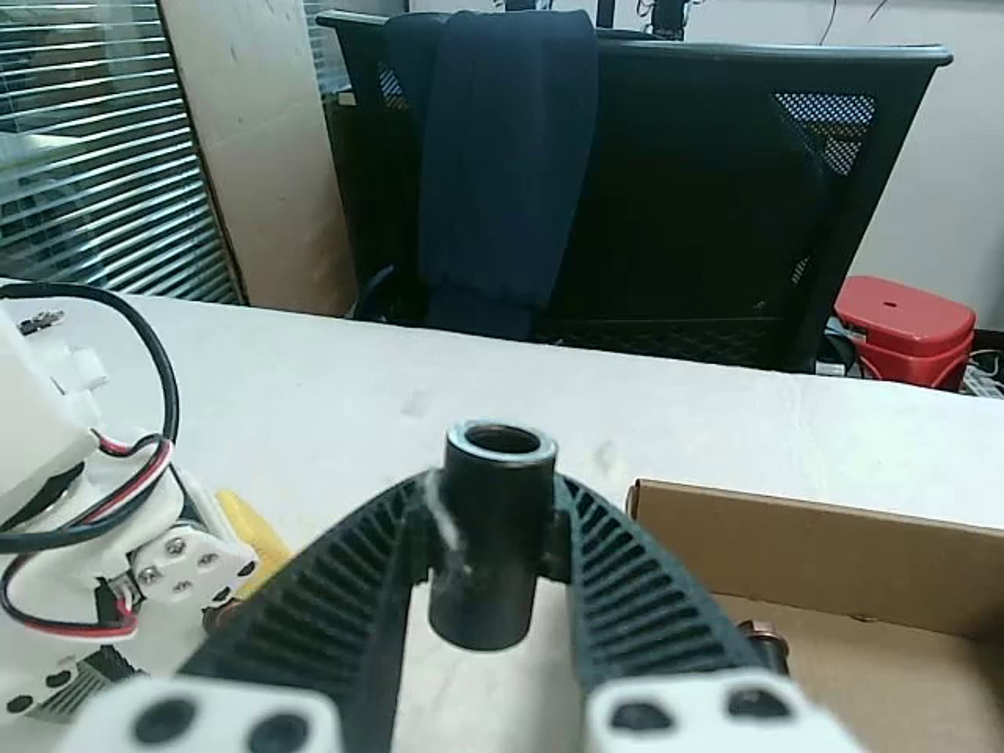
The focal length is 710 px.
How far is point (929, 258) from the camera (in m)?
2.097
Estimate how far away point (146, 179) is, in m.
1.073
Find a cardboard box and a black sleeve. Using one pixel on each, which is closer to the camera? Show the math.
Cardboard box: pixel (816, 549), depth ≈ 28.0 cm
Black sleeve: pixel (494, 543), depth ≈ 12.4 cm
Depths: 12.4 < 28.0
Closer to the camera: black sleeve
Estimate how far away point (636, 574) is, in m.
0.103
